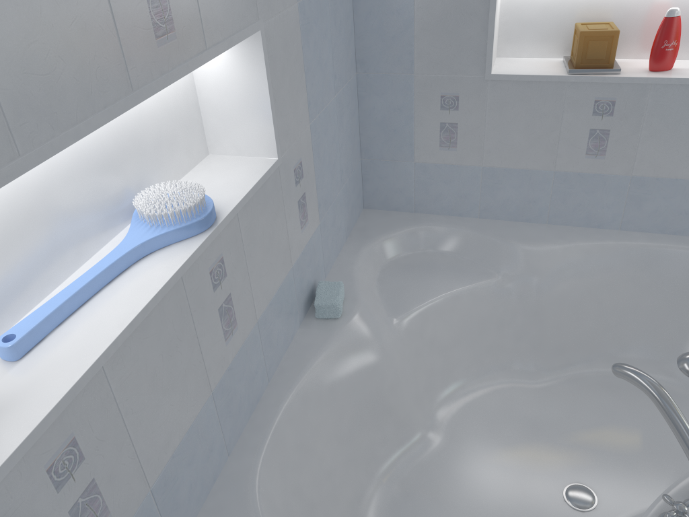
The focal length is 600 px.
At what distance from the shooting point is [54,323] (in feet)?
3.27

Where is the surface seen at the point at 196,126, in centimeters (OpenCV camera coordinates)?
(-37, -33, 150)

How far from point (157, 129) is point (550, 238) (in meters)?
1.44

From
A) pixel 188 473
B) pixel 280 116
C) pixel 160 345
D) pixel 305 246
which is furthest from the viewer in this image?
pixel 305 246

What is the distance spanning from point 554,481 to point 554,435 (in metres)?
0.18

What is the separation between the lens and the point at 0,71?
28.0 inches

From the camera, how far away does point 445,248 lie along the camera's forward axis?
2.29 m

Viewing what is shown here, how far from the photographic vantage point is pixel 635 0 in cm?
194

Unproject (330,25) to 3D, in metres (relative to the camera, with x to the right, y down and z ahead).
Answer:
(-0.04, -0.71, 1.82)

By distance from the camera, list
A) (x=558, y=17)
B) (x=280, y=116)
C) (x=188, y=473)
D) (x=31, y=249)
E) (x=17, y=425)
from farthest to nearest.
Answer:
1. (x=558, y=17)
2. (x=280, y=116)
3. (x=188, y=473)
4. (x=31, y=249)
5. (x=17, y=425)

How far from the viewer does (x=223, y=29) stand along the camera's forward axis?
3.95ft

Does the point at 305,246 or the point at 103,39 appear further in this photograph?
the point at 305,246

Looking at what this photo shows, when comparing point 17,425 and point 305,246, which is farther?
point 305,246

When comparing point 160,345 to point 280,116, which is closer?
point 160,345

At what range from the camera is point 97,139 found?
1164mm

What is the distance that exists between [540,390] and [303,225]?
106cm

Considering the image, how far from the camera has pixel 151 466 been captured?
3.67 feet

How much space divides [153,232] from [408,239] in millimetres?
1274

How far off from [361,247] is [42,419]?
4.84 ft

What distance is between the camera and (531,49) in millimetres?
2108

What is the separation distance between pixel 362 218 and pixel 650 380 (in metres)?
1.30

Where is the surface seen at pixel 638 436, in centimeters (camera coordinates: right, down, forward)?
(95, 58, 193)

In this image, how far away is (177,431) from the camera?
120 cm
